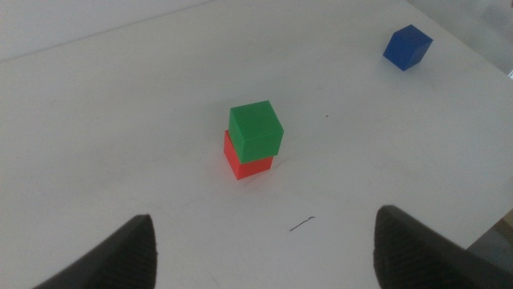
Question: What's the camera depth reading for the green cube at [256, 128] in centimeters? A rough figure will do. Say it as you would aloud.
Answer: Forty-two centimetres

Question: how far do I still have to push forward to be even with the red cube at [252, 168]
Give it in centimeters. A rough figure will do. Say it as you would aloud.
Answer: Thirty-four centimetres

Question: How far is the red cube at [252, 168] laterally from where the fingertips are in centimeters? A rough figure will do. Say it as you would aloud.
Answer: Left one centimetre

